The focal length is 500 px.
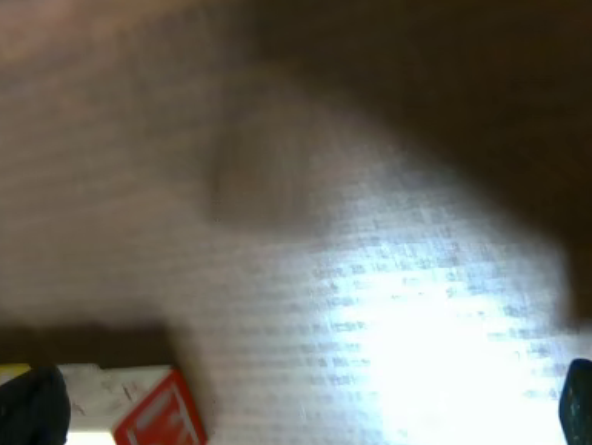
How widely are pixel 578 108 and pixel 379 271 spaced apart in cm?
5.4

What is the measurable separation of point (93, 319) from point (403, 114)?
0.369ft

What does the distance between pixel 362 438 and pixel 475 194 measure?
0.073 m

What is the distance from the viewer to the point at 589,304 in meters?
0.104

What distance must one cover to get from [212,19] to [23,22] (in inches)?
2.20

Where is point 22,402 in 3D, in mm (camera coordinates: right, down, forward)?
(-45, 30, 82)

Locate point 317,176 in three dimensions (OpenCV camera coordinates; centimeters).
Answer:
(0.5, -1.1, 11.6)

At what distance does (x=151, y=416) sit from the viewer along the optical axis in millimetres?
137

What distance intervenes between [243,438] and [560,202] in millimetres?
109

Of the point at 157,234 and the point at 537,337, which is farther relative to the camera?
the point at 157,234

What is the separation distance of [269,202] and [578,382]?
0.245ft

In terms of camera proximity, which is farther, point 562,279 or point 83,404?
point 83,404

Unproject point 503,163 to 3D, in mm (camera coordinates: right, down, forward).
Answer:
(43, -12, 101)

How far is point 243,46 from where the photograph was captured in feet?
0.369

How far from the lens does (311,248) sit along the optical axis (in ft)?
0.401

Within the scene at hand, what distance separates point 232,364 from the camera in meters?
0.142

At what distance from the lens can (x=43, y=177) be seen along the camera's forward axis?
0.145 metres

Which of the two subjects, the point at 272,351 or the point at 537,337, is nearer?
the point at 537,337

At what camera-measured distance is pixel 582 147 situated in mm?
95

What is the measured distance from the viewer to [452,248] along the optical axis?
0.110m

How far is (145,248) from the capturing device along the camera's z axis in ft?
0.458
